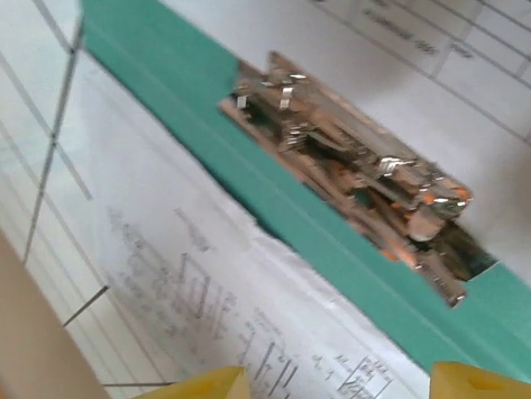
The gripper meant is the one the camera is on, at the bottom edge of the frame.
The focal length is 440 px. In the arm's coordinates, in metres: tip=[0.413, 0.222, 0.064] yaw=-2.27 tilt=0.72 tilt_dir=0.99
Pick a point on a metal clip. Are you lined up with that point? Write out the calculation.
Metal clip: pixel (351, 174)
Where the gripper would land if lowered vertically: (449, 278)
Error right in the picture ≈ -0.036 m
Error up in the picture ≈ 0.021 m
Picture right, in the arm's axes = (cos(yaw), sin(yaw)) = (cos(-2.27), sin(-2.27)) = (-0.644, -0.765)
Picture up, in the arm's axes = (-sin(yaw), cos(yaw)) = (0.765, -0.644)
Move = error right × picture right + error up × picture up = -0.036 × (-0.644, -0.765) + 0.021 × (0.765, -0.644) = (0.039, 0.014) m
Goal = tip + move = (0.413, 0.222) + (0.039, 0.014) = (0.452, 0.236) m
Length of the move = √(0.039² + 0.014²) = 0.041 m
Lined up (within 0.02 m)? 0.041 ≥ 0.02, so no
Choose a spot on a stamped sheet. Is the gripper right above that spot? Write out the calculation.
Stamped sheet: pixel (497, 51)
Where the gripper would land if lowered vertically: (449, 278)
Error right in the picture ≈ 0.003 m
Error up in the picture ≈ 0.060 m
Picture right, in the arm's axes = (cos(yaw), sin(yaw)) = (cos(-2.27), sin(-2.27)) = (-0.644, -0.765)
Picture up, in the arm's axes = (-sin(yaw), cos(yaw)) = (0.765, -0.644)
Move = error right × picture right + error up × picture up = 0.003 × (-0.644, -0.765) + 0.060 × (0.765, -0.644) = (0.044, -0.041) m
Goal = tip + move = (0.413, 0.222) + (0.044, -0.041) = (0.457, 0.181) m
Length of the move = √(0.044² + (-0.041)²) = 0.060 m
Lined up (within 0.02 m)? 0.060 ≥ 0.02, so no
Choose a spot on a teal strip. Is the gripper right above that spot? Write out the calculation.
Teal strip: pixel (340, 275)
Where the gripper would land if lowered vertically: (449, 278)
Error right in the picture ≈ -0.041 m
Error up in the picture ≈ -0.020 m
Picture right, in the arm's axes = (cos(yaw), sin(yaw)) = (cos(-2.27), sin(-2.27)) = (-0.644, -0.765)
Picture up, in the arm's axes = (-sin(yaw), cos(yaw)) = (0.765, -0.644)
Move = error right × picture right + error up × picture up = -0.041 × (-0.644, -0.765) + (-0.020) × (0.765, -0.644) = (0.011, 0.044) m
Goal = tip + move = (0.413, 0.222) + (0.011, 0.044) = (0.424, 0.266) m
Length of the move = √(0.011² + 0.044²) = 0.045 m
Lined up (within 0.02 m)? 0.045 ≥ 0.02, so no
